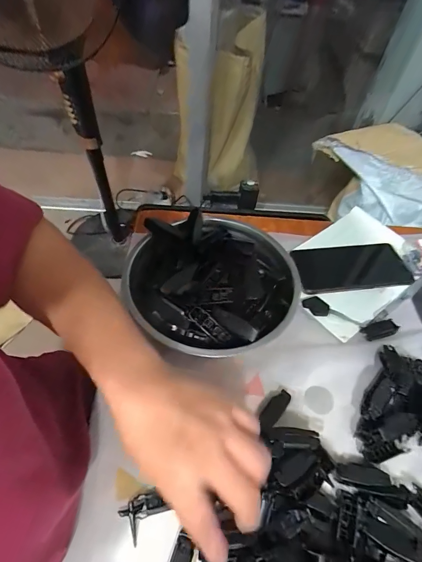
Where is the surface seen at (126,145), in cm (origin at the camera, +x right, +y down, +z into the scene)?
(-46.9, -75.4, 177.3)

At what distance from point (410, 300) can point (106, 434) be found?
16.33 inches

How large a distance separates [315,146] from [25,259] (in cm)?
106.0

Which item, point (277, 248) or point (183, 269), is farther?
point (277, 248)

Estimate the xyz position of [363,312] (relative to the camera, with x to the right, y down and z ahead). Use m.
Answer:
(0.214, 0.045, 0.447)

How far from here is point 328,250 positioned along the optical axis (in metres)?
0.479

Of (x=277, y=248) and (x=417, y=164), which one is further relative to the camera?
(x=417, y=164)

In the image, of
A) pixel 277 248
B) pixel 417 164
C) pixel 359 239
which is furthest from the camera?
pixel 417 164

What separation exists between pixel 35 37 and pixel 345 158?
0.847 metres

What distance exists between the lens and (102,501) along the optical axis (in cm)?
28.1

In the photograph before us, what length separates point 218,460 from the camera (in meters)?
0.209

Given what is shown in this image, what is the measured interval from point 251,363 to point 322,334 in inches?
4.17

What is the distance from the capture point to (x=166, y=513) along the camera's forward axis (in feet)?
0.928

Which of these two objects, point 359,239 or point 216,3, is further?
point 216,3

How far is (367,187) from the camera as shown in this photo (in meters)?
0.980

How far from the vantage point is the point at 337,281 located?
436mm

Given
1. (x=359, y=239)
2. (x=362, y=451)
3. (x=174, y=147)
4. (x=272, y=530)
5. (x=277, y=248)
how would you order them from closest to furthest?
(x=272, y=530), (x=362, y=451), (x=277, y=248), (x=359, y=239), (x=174, y=147)

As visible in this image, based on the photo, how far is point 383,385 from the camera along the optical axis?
34.2cm

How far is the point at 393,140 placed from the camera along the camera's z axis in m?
0.986

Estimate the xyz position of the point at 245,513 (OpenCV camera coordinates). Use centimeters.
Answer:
(2.3, 15.3, 20.9)

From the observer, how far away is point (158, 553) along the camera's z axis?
0.268m

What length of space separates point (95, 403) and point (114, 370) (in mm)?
103

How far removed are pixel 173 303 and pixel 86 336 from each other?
0.112m
